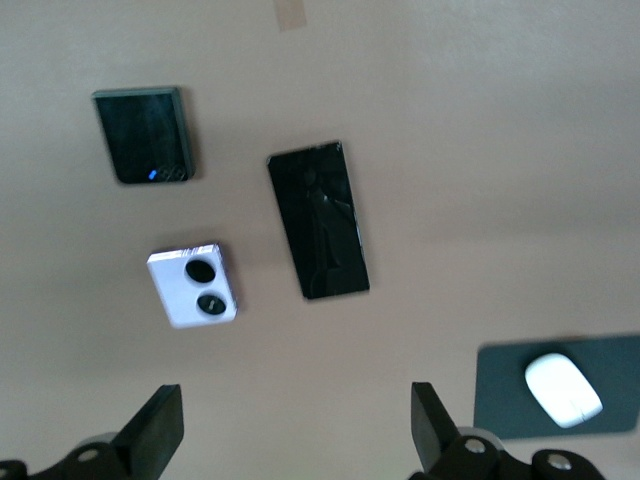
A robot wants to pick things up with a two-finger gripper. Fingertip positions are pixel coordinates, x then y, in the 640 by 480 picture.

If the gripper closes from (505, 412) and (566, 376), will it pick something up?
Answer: No

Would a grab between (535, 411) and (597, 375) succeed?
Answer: Yes

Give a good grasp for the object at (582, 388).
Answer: [[527, 401], [589, 368]]

